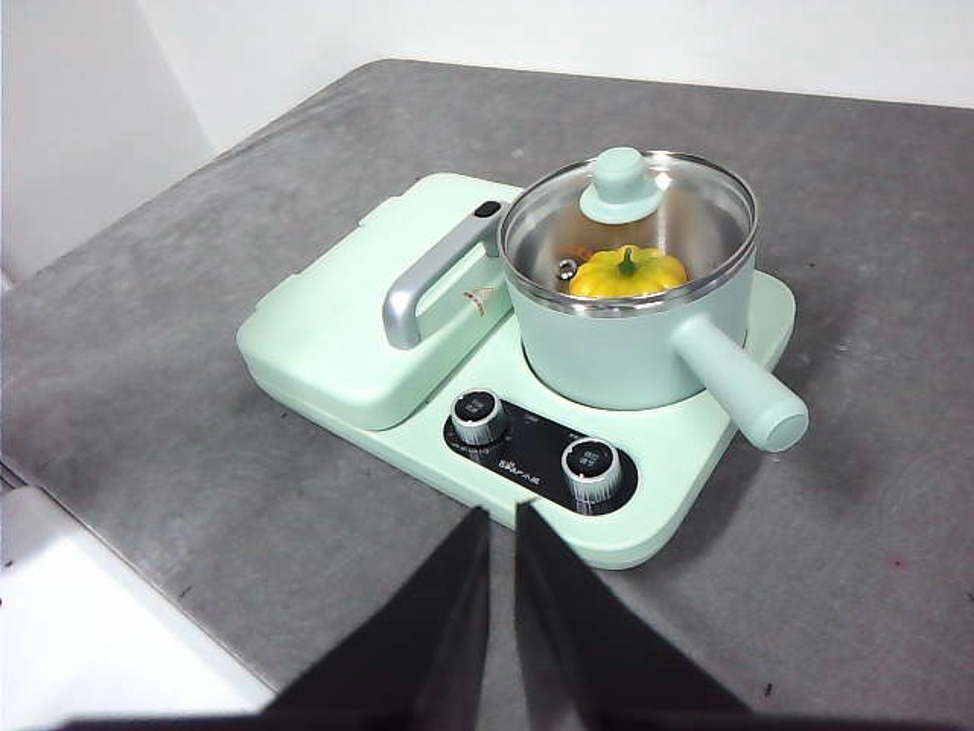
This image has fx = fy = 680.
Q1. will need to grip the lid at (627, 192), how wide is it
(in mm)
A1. 95mm, roughly.

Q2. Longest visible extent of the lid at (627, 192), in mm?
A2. My estimate is 151mm.

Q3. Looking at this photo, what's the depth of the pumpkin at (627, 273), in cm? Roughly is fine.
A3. It's about 44cm away.

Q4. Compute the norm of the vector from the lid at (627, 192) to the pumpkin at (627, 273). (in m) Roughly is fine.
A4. Around 0.06m, point to point.

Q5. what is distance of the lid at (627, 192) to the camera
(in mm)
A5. I'd estimate 391mm.

